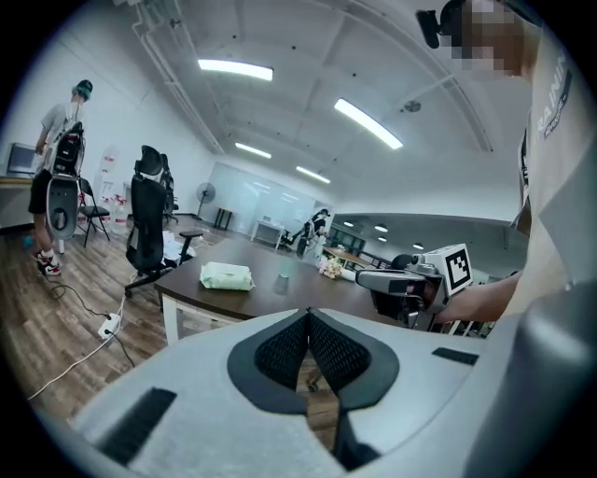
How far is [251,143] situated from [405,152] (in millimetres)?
5410

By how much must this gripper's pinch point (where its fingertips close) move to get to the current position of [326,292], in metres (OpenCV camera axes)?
(0.122, 0.249, 0.642)

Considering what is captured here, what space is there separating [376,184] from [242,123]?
4837 millimetres

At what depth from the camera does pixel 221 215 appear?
481.8 cm

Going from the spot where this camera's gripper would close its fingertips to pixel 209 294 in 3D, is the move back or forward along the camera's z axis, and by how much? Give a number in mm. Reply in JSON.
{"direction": "forward", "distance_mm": 266}

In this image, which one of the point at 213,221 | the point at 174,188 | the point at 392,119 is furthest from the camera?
the point at 213,221

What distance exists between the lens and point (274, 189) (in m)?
5.372

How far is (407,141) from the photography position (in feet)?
7.550

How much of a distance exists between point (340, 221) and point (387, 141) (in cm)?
420.5

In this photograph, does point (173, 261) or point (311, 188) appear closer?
point (173, 261)

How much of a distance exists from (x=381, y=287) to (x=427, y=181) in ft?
11.244

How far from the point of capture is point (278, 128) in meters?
3.784

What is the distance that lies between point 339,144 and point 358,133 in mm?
832

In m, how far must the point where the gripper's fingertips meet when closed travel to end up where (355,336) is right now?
0.050

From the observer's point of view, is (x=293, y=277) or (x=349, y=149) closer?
(x=293, y=277)

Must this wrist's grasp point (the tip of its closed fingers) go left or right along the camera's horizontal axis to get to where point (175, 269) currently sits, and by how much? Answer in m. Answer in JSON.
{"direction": "left", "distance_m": 0.466}

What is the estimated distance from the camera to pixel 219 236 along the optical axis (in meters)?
3.703

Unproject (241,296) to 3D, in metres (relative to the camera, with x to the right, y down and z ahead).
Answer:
(-0.212, 0.199, 0.443)

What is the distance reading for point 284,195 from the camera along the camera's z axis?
5479 mm

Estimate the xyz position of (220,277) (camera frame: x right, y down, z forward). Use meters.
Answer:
(-0.268, 0.128, 0.415)

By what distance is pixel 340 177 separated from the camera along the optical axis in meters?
5.529

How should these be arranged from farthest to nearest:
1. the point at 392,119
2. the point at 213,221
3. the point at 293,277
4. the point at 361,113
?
the point at 213,221
the point at 392,119
the point at 361,113
the point at 293,277

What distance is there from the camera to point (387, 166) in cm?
344.7

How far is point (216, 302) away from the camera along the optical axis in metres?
0.359

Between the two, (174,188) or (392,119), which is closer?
(392,119)

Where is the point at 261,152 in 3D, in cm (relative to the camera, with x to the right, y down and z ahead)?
(-134.1, -281.4, 410.2)

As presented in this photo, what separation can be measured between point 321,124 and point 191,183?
4.585 meters
